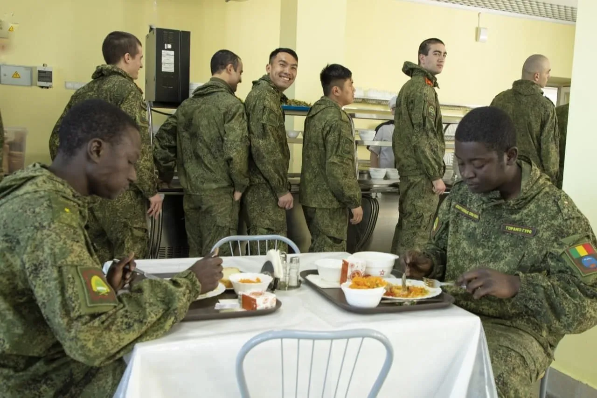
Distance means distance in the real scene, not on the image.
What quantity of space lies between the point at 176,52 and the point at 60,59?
4.60 ft

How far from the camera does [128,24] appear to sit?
4.98 m

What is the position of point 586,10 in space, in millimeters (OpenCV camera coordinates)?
(1221, -802, 2332)

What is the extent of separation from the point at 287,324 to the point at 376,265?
19.6 inches

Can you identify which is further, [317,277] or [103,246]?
[103,246]

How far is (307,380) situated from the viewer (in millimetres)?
1373

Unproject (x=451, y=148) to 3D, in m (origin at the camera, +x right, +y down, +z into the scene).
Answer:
(1.36, -0.45, 4.88)

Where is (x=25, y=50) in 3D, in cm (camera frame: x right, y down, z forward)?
(-229, -125, 461)

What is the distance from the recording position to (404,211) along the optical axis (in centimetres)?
385

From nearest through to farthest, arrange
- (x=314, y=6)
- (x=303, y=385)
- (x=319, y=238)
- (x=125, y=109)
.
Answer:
1. (x=303, y=385)
2. (x=125, y=109)
3. (x=319, y=238)
4. (x=314, y=6)

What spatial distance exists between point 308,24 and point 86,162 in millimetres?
3731

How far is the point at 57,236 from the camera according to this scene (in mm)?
1189

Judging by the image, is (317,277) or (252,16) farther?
(252,16)

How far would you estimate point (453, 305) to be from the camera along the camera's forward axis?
1616 mm

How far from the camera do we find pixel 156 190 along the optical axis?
3.18 metres

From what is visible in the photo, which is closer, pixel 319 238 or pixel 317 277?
pixel 317 277

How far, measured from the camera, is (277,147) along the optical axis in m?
3.34

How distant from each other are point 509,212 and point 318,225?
5.92 ft

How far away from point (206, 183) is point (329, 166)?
759mm

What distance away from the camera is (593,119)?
230cm

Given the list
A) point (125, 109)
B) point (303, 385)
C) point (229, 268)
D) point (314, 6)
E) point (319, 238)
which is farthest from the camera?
point (314, 6)

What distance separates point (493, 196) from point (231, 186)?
185 centimetres

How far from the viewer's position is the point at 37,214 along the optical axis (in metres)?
1.20
